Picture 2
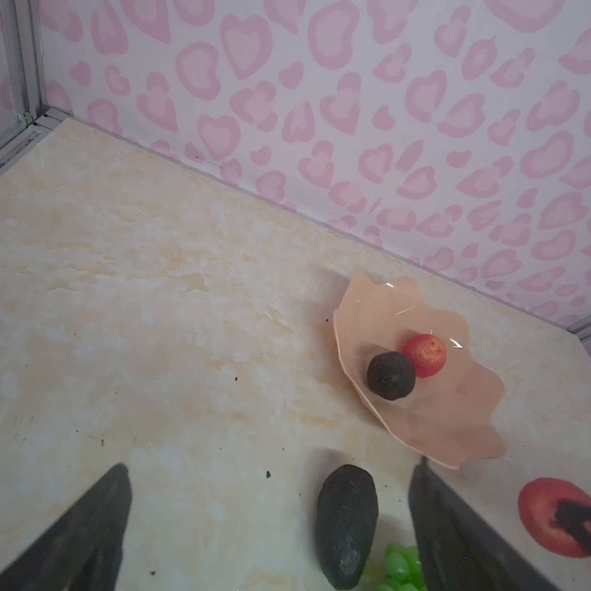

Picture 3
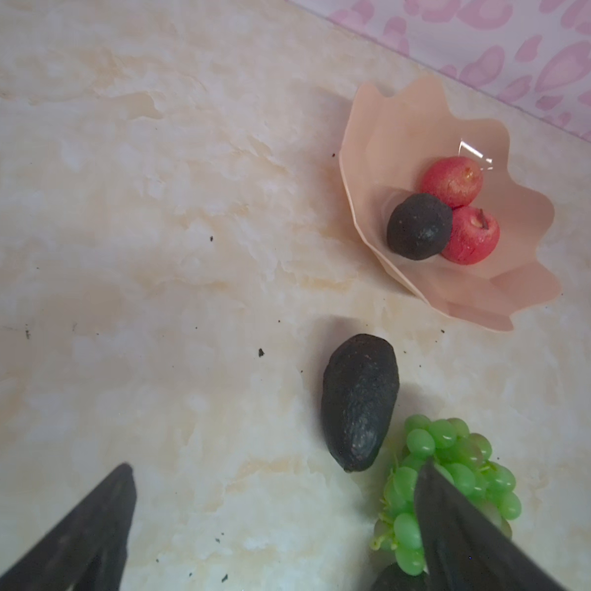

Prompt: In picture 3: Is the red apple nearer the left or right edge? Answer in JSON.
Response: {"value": "right"}

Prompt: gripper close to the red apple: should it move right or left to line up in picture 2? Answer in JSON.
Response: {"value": "right"}

